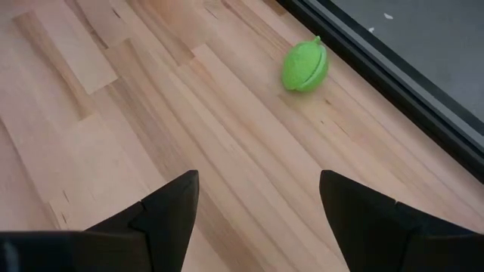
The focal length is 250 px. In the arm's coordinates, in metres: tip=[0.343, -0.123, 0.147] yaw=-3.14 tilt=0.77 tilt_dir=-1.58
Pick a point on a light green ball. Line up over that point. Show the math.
Light green ball: at (304, 67)
Going straight down, the gripper lands at: (249, 216)
Offset right in the picture ≈ 0.063 m
Offset up in the picture ≈ 0.159 m
Picture right, in the arm's axes = (cos(yaw), sin(yaw)) = (cos(-3.14), sin(-3.14)) = (-1.000, -0.002)
Picture up, in the arm's axes = (-sin(yaw), cos(yaw)) = (0.002, -1.000)
Move = offset right × picture right + offset up × picture up = 0.063 × (-1.000, -0.002) + 0.159 × (0.002, -1.000) = (-0.063, -0.159) m
Goal = tip + move = (0.343, -0.123) + (-0.063, -0.159) = (0.280, -0.282) m
Distance to move = √((-0.063)² + (-0.159)²) = 0.171 m
Lined up to begin with (within 0.02 m)? 0.171 ≥ 0.02, so no
